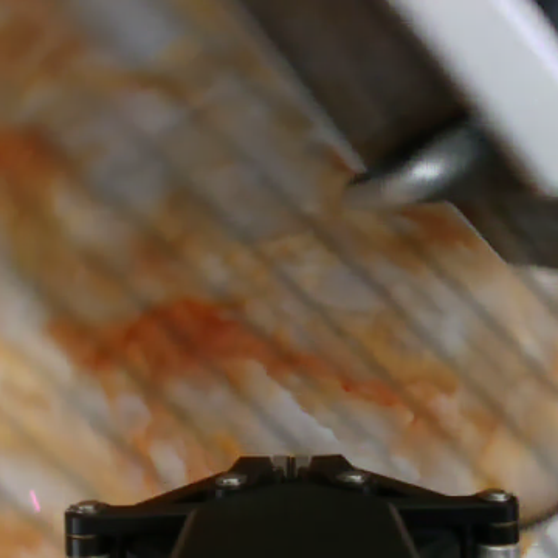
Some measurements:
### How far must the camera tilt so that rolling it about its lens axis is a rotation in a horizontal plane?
about 6°

